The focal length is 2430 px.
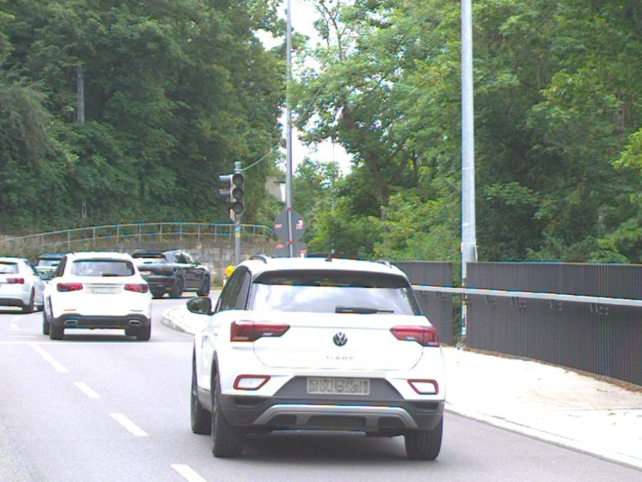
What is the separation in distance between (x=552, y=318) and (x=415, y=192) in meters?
39.7

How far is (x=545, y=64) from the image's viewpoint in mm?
44250

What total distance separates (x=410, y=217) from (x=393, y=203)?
3198mm

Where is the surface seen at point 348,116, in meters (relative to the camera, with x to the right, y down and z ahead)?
(0.71, -3.16, 62.67)

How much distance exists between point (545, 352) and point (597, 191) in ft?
57.1

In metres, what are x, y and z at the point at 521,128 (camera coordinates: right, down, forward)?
(3.80, -2.11, 46.13)

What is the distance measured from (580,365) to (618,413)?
22.2 ft

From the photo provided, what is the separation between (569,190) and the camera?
4450 cm

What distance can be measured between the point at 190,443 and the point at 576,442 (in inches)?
133

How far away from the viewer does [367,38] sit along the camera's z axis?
63469mm

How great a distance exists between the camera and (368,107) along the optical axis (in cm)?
6538

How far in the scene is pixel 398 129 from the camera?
212ft

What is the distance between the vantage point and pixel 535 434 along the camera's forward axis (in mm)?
22154

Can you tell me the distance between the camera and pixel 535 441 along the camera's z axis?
70.2 ft

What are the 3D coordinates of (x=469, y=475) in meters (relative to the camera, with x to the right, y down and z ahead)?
(1.09, 1.71, 17.82)

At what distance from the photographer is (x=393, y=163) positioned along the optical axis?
215 ft

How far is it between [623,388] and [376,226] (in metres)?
45.7

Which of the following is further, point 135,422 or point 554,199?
point 554,199

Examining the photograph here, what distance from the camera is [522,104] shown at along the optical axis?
149ft
